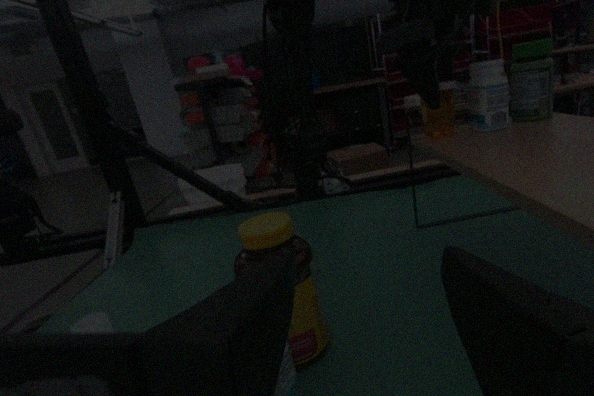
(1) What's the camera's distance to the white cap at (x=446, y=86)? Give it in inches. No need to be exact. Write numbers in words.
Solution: Seventeen inches.
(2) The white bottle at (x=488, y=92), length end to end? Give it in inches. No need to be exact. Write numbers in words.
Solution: Three inches.
